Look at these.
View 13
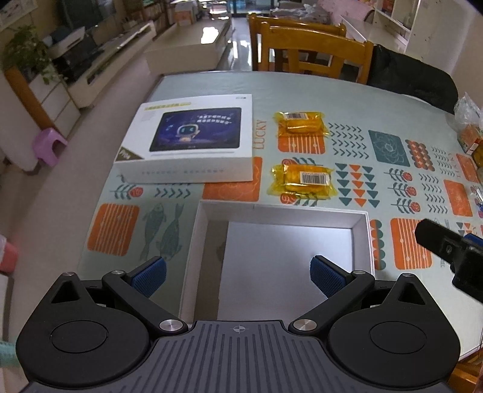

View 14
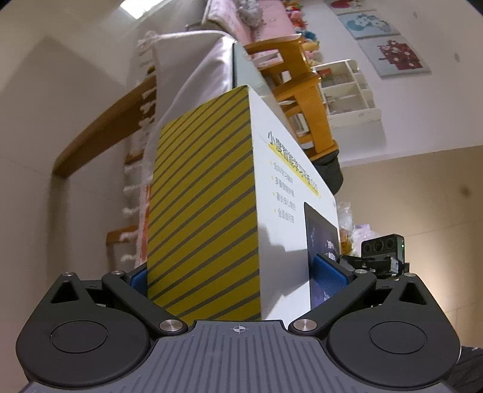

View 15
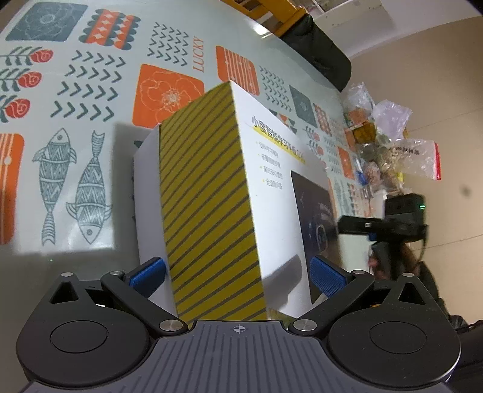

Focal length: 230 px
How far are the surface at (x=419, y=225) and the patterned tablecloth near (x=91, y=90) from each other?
478 millimeters
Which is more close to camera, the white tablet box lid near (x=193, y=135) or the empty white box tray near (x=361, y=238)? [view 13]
The empty white box tray
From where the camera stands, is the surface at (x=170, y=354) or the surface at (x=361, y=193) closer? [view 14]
The surface at (x=170, y=354)
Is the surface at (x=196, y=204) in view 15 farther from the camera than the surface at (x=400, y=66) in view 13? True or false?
False
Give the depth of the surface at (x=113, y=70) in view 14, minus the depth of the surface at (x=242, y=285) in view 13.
531 millimeters
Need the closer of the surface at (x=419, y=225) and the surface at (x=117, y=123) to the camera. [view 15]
The surface at (x=117, y=123)
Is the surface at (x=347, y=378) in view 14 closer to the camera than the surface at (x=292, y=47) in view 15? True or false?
True
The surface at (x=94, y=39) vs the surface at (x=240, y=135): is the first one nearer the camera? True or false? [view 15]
False
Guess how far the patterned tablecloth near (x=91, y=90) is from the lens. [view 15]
182 millimeters
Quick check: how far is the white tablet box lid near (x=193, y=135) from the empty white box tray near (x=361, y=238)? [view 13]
324 millimeters
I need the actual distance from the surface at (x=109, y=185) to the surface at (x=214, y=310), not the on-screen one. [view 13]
336 millimeters
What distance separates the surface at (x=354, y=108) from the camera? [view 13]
507 millimeters
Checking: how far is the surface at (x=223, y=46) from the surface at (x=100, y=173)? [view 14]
744 millimeters
